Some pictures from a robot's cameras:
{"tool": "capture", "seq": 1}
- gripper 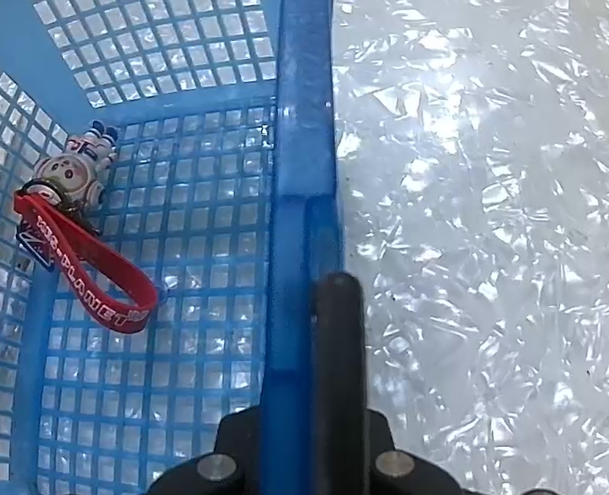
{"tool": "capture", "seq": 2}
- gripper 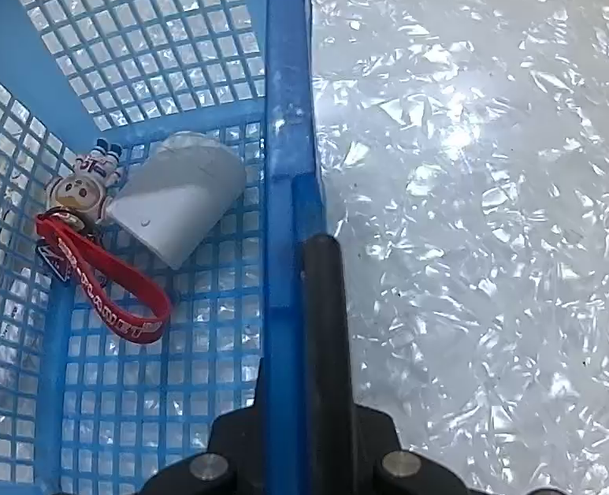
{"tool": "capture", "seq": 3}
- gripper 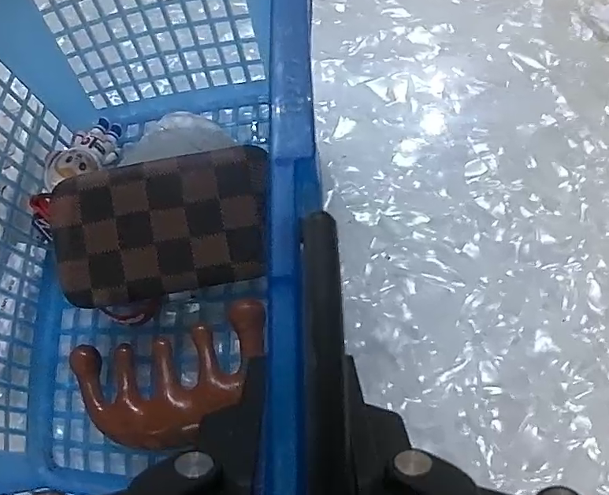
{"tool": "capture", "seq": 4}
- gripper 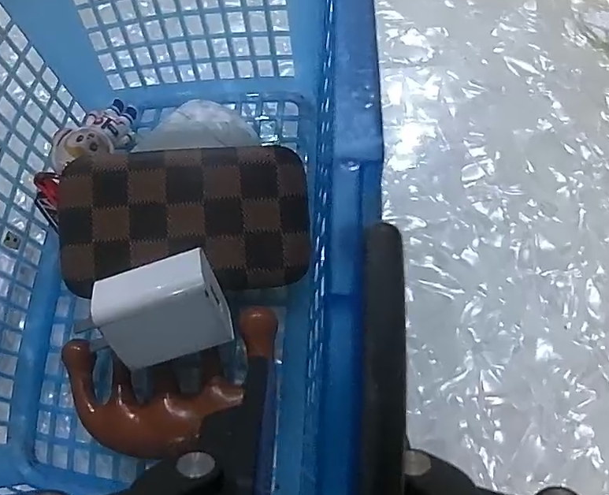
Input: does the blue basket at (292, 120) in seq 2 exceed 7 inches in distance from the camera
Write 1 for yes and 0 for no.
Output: 0
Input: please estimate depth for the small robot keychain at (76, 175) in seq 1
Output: around 8 inches
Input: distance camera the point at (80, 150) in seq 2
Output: around 10 inches
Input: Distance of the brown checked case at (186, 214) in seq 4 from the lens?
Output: around 8 inches
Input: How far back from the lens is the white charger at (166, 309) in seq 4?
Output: around 6 inches
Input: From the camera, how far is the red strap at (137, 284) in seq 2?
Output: around 8 inches
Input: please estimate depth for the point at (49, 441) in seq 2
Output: around 8 inches
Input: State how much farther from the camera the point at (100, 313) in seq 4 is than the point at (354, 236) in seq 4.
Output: around 3 inches
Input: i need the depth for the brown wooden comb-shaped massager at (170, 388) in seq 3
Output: around 8 inches
